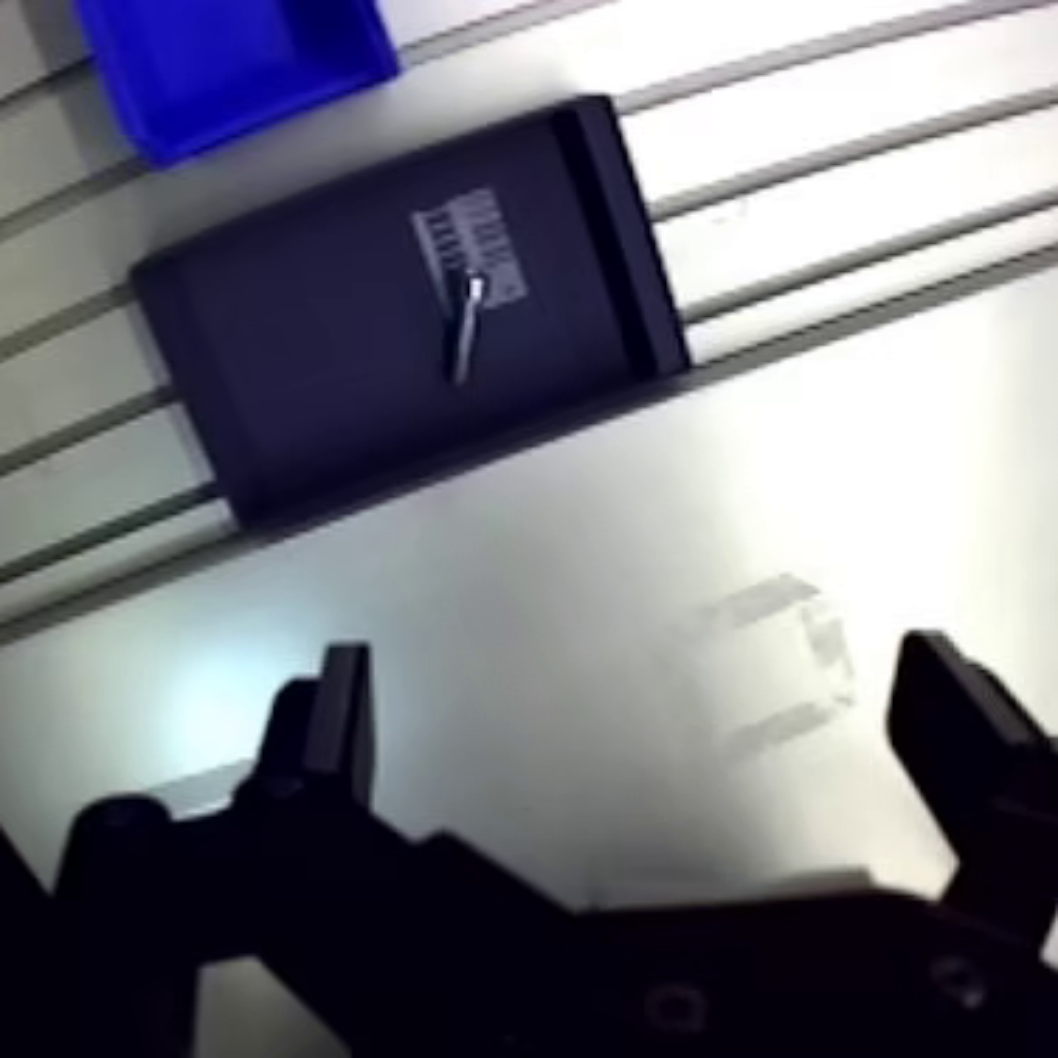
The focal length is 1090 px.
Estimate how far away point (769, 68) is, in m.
0.434
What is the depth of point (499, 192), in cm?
44.0
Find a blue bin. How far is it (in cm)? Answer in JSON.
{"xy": [215, 63], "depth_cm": 41.4}
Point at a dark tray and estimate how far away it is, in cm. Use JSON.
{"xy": [294, 302], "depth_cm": 45.5}
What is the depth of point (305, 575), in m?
0.499
